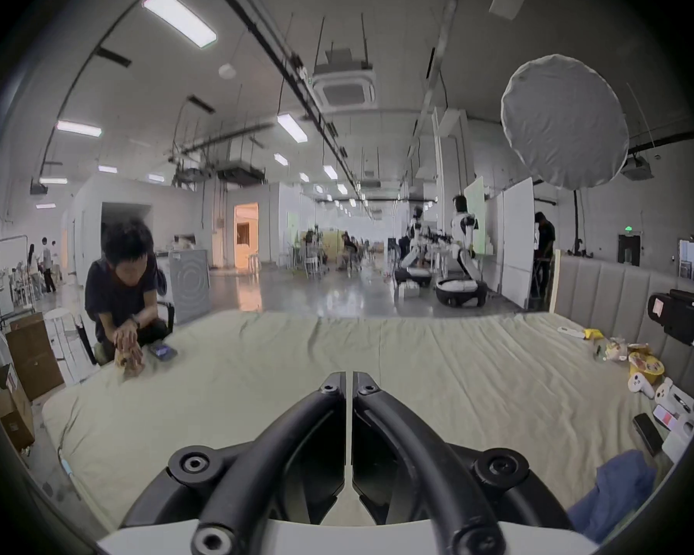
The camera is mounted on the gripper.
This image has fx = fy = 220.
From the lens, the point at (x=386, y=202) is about 6.96 meters away.
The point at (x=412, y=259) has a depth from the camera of 4.12 meters.
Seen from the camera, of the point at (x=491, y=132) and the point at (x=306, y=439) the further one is the point at (x=491, y=132).
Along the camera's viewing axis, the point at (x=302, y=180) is 7.49 meters out.
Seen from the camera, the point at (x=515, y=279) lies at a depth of 2.58 meters.
